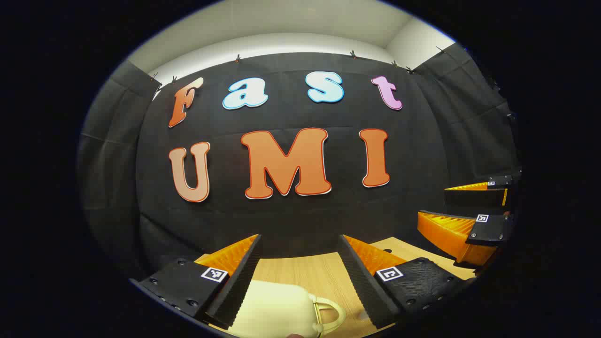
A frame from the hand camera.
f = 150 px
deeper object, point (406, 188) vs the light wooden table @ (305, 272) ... Point (406, 188)
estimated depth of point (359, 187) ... 673 mm
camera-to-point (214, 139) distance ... 618 mm
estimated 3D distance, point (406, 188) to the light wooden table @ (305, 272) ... 722 mm
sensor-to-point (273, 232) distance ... 648 mm
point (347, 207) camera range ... 673 mm
